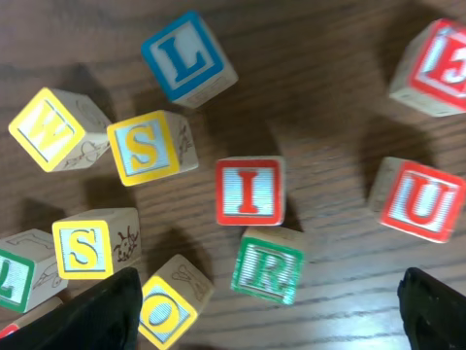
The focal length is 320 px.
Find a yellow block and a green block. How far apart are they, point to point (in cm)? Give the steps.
Yellow block: at (141, 137), depth ~ 14.6 cm
Green block: at (268, 267), depth ~ 14.7 cm
Difference across the image ~ 8.5 cm
Depth difference = 14.7 - 14.6 = 0.1 cm
Distance = sqrt(difference across the image**2 + depth difference**2) = sqrt(8.5**2 + 0.1**2) = 8.5 cm
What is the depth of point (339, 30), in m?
0.16
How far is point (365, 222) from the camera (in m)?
0.17
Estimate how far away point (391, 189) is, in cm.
13.7
